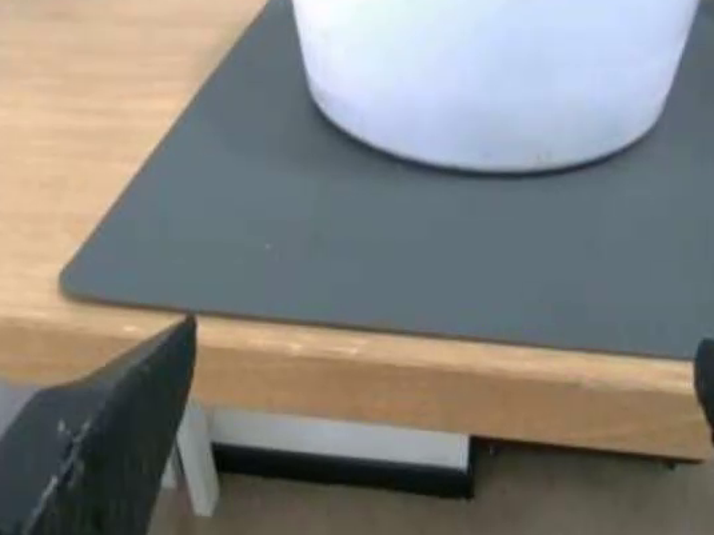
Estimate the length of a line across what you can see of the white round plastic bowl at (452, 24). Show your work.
Actual size ≈ 17.8 cm
Edges: (296, 24), (690, 24)
Size in pixels = 690 − 296 = 394 px
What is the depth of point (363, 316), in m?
0.231
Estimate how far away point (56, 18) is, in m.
0.455
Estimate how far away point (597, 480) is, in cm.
121.7
